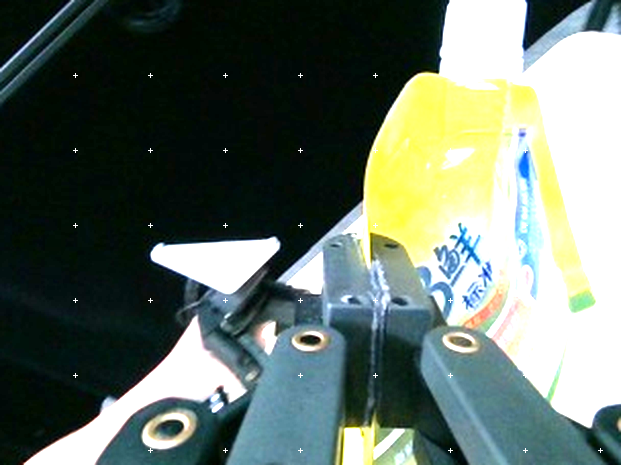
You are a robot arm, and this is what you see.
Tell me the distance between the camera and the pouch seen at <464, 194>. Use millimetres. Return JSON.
{"answer_mm": 136}

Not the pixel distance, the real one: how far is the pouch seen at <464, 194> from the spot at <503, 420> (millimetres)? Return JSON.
{"answer_mm": 93}

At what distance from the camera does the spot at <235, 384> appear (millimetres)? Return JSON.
{"answer_mm": 342}

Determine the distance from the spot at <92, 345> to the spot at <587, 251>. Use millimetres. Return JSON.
{"answer_mm": 1247}

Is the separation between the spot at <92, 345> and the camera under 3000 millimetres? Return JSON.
{"answer": true}

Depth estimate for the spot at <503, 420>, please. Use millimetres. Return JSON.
{"answer_mm": 52}

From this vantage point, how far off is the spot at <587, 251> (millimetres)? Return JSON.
{"answer_mm": 367}

